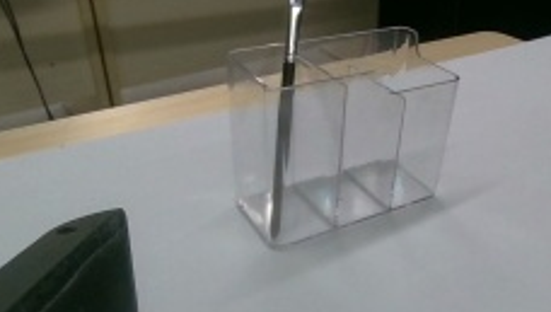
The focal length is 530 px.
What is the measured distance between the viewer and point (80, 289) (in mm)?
73

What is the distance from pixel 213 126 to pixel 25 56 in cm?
106.6

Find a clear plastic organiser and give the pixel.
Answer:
[341, 129]

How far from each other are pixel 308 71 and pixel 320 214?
0.084 meters

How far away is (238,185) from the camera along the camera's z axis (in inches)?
13.05

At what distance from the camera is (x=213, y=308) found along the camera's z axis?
26.6 centimetres

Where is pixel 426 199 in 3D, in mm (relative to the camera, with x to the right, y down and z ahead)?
(103, 30, 348)

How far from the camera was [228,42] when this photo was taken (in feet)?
5.577

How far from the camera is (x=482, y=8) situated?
1.427 metres

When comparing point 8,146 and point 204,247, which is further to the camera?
point 8,146

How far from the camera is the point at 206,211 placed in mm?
339

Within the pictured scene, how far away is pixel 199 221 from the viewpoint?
13.02 inches

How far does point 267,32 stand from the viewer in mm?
1766

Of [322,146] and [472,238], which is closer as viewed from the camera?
[322,146]

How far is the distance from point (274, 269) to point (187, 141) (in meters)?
0.162

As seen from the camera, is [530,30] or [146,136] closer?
[146,136]

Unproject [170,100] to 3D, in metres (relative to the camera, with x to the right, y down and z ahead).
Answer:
(-0.103, -0.054, 0.538)

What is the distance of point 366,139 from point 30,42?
1.301 meters
